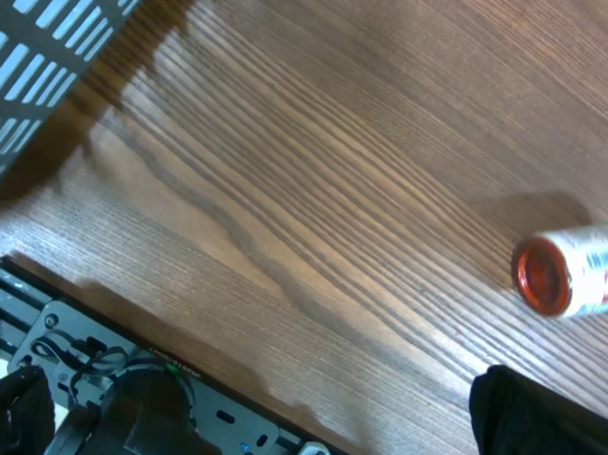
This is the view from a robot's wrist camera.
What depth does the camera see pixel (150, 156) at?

32.4 centimetres or so.

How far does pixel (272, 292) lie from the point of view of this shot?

Maybe 35.2 centimetres.

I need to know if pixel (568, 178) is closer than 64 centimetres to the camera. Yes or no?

yes

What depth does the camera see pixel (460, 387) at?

Pixel (460, 387) sits about 39.1 centimetres away.

